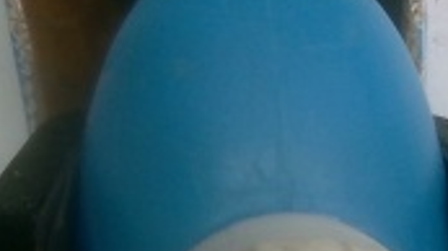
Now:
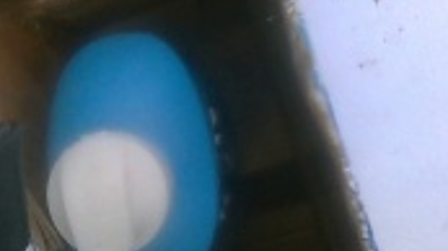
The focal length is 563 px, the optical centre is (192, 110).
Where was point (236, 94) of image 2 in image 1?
hidden
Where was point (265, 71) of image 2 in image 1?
hidden
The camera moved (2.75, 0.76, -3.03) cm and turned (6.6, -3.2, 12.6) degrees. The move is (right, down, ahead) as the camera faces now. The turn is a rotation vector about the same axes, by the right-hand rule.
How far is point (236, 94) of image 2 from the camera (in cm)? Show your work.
Match in image 1: hidden, so can't triangulate
Depth ~ 33.4 cm
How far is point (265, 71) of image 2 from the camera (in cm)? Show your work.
Match in image 1: hidden, so can't triangulate
Depth ~ 33.3 cm
